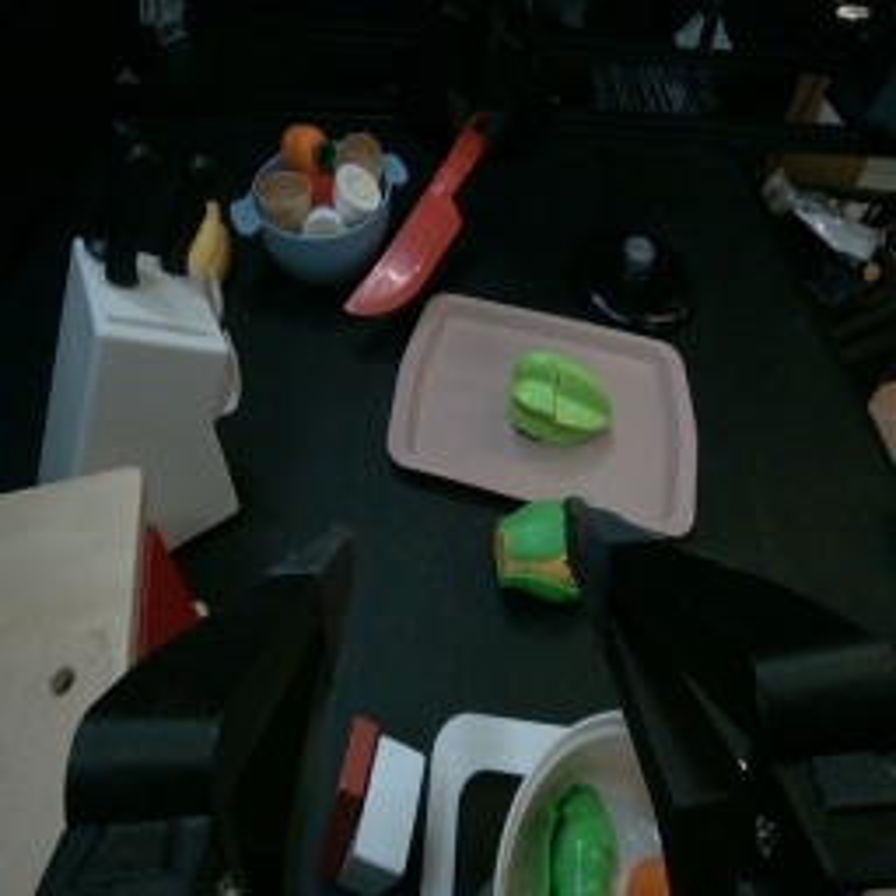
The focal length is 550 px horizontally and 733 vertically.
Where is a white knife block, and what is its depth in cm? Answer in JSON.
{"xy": [145, 376], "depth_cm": 30.5}
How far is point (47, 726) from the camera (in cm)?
20.3
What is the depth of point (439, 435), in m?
0.443
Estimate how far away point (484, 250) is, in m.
0.566
